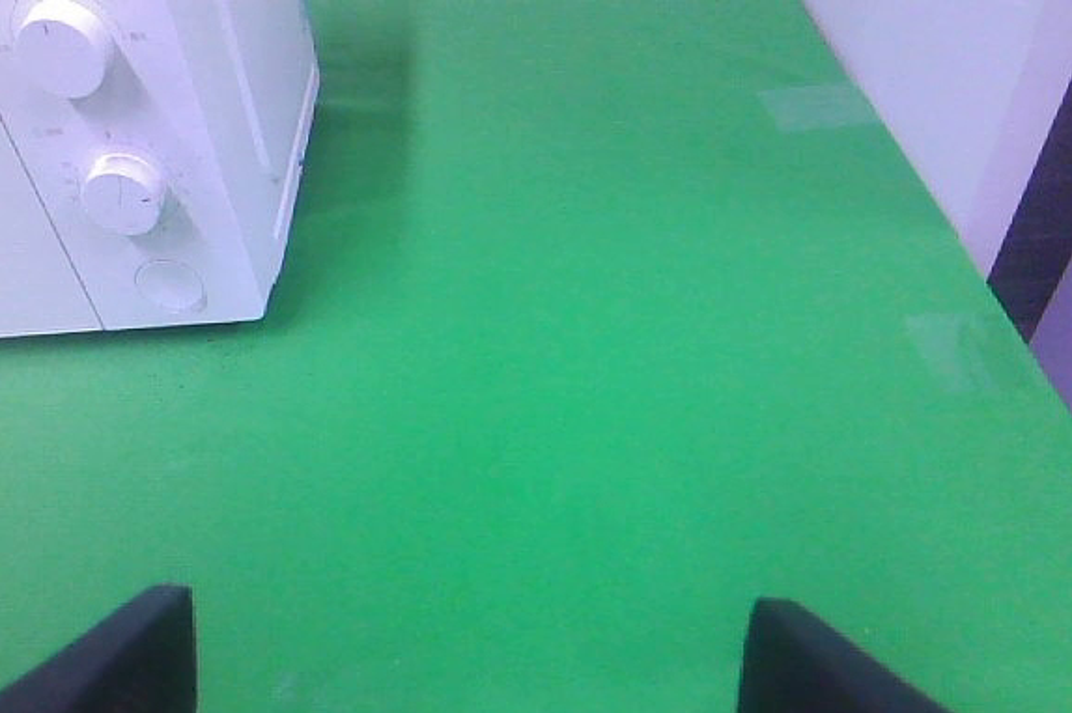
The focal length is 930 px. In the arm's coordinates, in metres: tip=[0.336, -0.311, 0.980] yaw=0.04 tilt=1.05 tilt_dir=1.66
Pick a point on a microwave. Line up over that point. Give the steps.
Microwave: pixel (92, 157)
Where the gripper would land: below the image
Offset right in the image: about -0.191 m
Offset up in the image: about 0.332 m
Image right, in the arm's axes = (cos(yaw), sin(yaw)) = (cos(0.04), sin(0.04)) = (0.999, 0.040)
Image up, in the arm's axes = (-sin(yaw), cos(yaw)) = (-0.040, 0.999)
Move = offset right * image right + offset up * image up = -0.191 * (0.999, 0.040) + 0.332 * (-0.040, 0.999) = (-0.204, 0.324) m
Target = tip + move = (0.336, -0.311) + (-0.204, 0.324) = (0.132, 0.013) m
Distance to move = sqrt((-0.204)^2 + 0.324^2) = 0.383 m
Lined up to begin with (within 0.02 m)? 0.383 >= 0.02, so no
